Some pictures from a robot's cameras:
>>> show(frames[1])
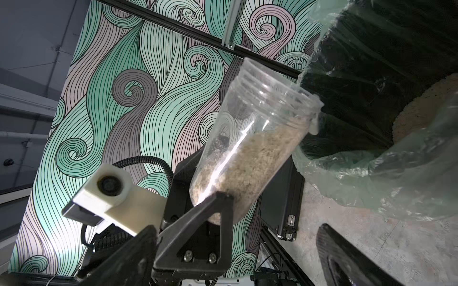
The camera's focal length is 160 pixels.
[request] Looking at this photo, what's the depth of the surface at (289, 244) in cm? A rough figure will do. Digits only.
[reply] 56
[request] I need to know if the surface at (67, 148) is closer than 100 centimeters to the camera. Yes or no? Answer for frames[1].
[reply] Yes.
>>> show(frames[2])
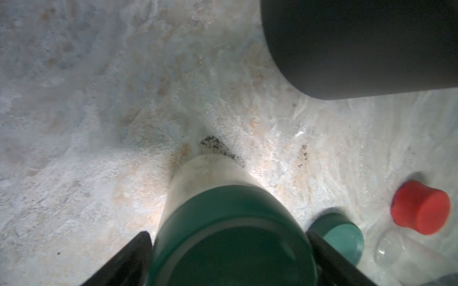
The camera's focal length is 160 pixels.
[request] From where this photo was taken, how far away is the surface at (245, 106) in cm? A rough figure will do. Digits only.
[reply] 18
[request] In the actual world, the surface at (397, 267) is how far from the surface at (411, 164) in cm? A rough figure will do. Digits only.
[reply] 17
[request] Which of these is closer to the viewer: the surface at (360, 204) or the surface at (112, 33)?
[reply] surface at (112, 33)
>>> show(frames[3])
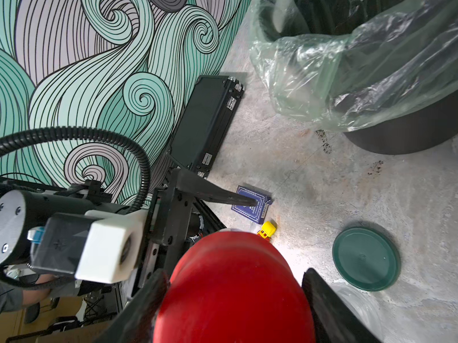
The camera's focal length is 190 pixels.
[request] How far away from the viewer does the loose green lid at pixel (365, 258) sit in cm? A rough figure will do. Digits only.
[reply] 28
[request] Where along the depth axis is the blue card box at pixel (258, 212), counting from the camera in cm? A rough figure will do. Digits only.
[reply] 42
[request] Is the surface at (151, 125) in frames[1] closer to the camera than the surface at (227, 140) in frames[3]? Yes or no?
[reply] No.
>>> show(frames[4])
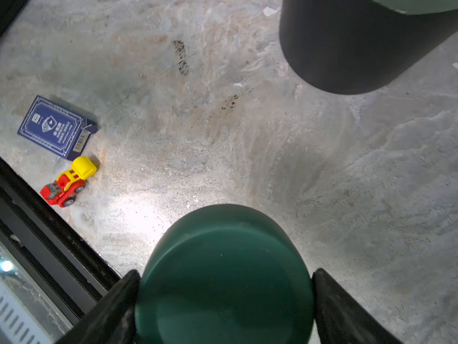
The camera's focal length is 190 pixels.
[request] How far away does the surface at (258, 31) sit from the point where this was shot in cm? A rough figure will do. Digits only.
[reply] 28
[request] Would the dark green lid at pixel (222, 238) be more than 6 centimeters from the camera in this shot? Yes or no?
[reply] Yes.
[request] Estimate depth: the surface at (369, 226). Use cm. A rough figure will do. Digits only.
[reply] 24
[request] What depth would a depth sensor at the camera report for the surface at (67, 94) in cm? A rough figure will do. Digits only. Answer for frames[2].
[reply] 14
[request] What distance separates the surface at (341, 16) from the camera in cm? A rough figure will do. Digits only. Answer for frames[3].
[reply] 27
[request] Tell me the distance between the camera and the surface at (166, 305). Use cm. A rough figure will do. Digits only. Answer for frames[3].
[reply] 8
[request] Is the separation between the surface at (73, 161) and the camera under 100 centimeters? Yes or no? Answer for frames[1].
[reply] Yes.
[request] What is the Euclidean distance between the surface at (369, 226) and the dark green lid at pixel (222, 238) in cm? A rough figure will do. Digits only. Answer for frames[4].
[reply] 24
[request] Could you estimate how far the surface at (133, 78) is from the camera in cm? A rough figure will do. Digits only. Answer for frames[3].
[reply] 60
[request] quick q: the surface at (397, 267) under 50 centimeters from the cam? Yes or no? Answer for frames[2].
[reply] Yes.
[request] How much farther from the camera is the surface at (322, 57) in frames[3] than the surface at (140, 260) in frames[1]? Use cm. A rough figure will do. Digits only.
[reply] 6
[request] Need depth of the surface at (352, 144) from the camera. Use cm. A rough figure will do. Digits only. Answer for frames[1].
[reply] 25
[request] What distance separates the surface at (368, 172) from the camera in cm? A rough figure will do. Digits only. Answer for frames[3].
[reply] 31
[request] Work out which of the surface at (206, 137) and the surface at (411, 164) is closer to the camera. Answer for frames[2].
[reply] surface at (206, 137)
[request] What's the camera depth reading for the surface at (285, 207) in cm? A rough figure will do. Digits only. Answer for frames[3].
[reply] 40
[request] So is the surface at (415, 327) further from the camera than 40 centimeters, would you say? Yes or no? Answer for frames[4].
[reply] No.
